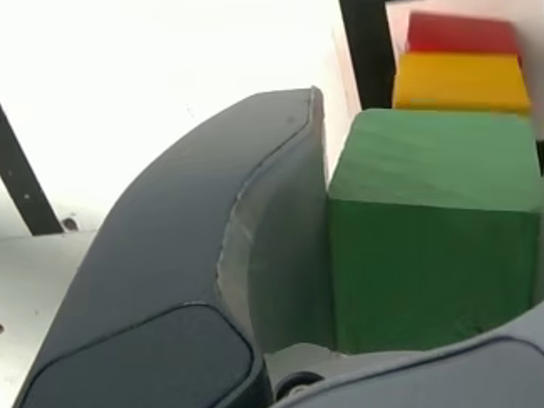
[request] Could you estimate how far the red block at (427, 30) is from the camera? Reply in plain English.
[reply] The red block at (427, 30) sits about 26.3 centimetres away.
